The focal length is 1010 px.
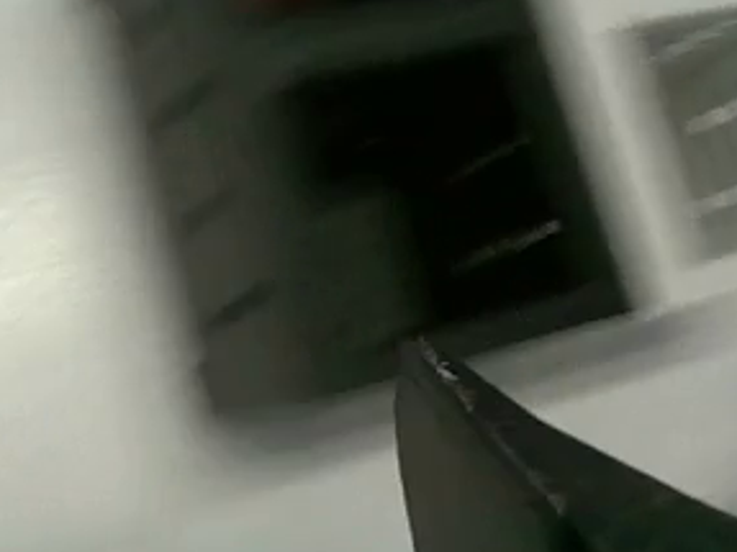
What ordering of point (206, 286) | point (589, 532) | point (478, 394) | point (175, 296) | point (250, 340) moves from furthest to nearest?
1. point (175, 296)
2. point (206, 286)
3. point (250, 340)
4. point (478, 394)
5. point (589, 532)

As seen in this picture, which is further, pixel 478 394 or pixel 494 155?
pixel 494 155

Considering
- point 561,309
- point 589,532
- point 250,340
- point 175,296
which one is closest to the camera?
point 589,532

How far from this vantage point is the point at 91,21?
1.255 feet

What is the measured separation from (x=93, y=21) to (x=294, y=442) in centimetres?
18.2

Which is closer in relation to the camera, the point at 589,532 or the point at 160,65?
the point at 589,532

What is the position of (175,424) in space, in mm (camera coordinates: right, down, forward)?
(-72, 55, 371)

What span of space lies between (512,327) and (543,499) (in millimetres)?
193

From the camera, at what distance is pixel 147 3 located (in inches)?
13.63

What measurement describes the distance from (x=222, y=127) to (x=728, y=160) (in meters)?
0.210

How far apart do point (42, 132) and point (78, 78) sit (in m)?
0.026

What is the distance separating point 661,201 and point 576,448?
217 mm

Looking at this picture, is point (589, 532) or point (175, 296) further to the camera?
point (175, 296)

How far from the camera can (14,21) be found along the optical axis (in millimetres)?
370

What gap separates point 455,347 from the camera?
0.275 metres

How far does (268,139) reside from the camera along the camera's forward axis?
286mm

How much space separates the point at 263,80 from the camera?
0.282 meters

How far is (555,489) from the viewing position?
9.3cm

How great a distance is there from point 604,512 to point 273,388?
0.794 ft

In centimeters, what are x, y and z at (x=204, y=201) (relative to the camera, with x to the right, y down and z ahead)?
(-5.6, -2.5, 33.7)

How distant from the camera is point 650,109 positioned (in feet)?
1.034

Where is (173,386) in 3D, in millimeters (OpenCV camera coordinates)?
(-73, 41, 373)

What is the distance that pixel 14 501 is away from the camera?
1.130ft
